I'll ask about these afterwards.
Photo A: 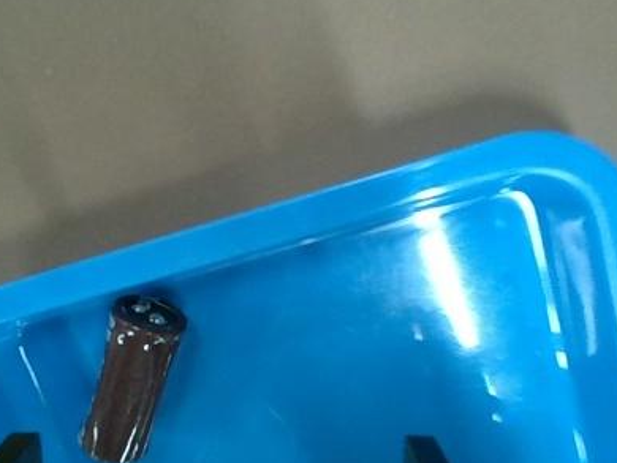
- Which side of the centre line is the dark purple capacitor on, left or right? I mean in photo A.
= left
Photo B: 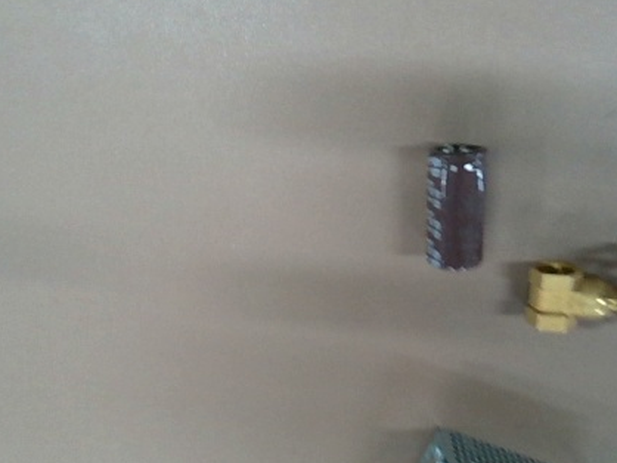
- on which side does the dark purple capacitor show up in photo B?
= right
